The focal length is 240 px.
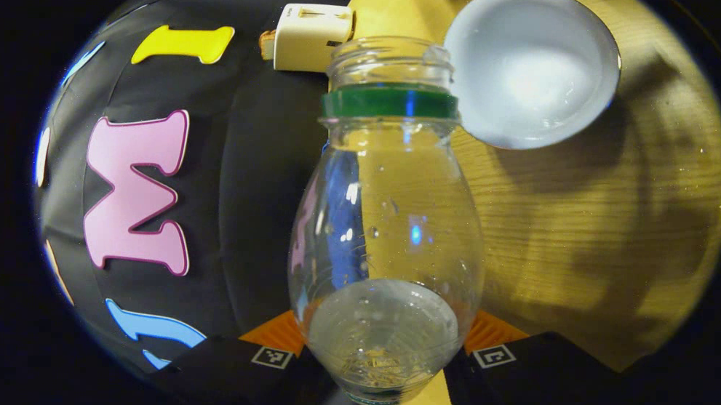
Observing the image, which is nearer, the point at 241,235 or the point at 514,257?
the point at 514,257

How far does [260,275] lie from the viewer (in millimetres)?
423

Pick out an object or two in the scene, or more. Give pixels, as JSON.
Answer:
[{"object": "water bottle", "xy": [386, 217]}, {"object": "open teacup", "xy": [532, 67]}]

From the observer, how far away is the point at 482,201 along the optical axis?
0.160 meters

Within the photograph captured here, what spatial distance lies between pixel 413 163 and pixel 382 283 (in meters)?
0.043

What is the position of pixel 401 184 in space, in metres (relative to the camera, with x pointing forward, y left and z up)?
(0.069, -0.012, 0.006)

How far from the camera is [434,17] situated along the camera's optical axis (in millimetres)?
153

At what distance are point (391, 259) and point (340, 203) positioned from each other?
0.025 meters

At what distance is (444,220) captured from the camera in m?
0.070

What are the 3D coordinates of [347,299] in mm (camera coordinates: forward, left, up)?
(72, 5, -36)

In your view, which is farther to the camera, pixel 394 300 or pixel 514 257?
pixel 514 257

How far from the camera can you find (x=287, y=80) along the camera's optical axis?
0.481 metres

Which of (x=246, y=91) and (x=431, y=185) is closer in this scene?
(x=431, y=185)

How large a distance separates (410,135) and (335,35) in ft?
1.423

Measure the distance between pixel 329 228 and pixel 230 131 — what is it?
462 mm

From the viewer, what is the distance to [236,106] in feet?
1.367

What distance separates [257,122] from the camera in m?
0.444

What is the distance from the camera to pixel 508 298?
13.7 cm
